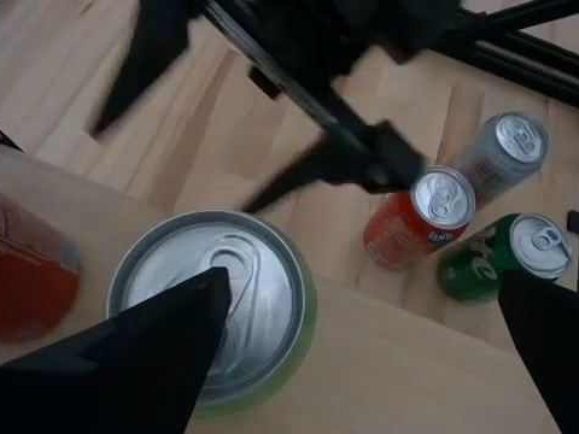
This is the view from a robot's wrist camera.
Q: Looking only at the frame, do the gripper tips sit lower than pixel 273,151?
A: Yes.
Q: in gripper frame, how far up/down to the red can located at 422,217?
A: The up/down move of the end effector in its own frame that lines it up with the red can located at 422,217 is 45 mm down.
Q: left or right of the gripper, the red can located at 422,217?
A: Hmm, right.
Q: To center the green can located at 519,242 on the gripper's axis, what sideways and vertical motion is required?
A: Move 135 mm to the right and 65 mm down.
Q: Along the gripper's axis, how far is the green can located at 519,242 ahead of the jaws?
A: About 184 mm.
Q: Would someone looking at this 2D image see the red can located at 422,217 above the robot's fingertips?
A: Yes.
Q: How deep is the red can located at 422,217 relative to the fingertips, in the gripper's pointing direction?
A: The red can located at 422,217: 185 mm.
